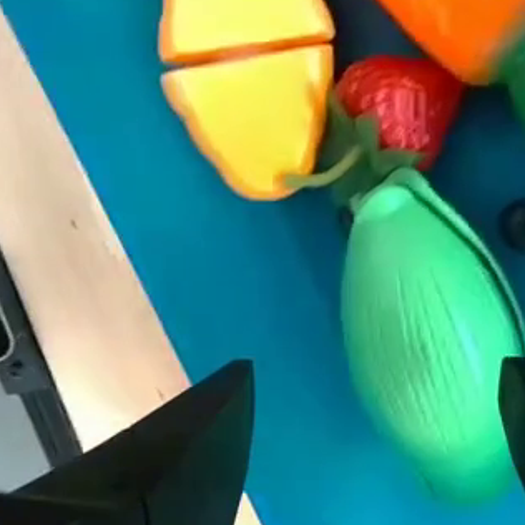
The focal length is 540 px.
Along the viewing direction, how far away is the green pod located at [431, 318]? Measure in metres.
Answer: 0.134 metres.
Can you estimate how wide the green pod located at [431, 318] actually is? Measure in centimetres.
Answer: 4.6 centimetres.
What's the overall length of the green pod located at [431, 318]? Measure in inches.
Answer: 3.2 inches.
